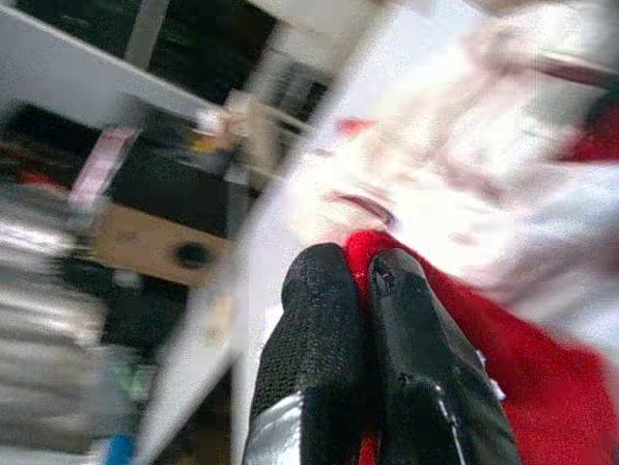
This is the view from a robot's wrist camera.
### Which object lies further away from the lens, the spot at (x=360, y=155) or the spot at (x=437, y=171)?
The spot at (x=360, y=155).

### Which has the larger distance to the camera, the spot at (x=408, y=286) or the spot at (x=463, y=105)?
The spot at (x=463, y=105).

### i need the depth for the spot at (x=374, y=319)
In m, please.
Roughly 0.069m.

### dist the spot at (x=408, y=286) to the spot at (x=398, y=204) in m?
Roughly 0.393m.

### I need to know: is the spot at (x=398, y=204) over 0.8m from the camera?
No.

### how far is the spot at (x=380, y=310) from the spot at (x=437, y=171) in real life
In m, please.
Roughly 0.335m.

### Checking: how far is the spot at (x=380, y=310) from my camera right now in m?
Roughly 0.067m.

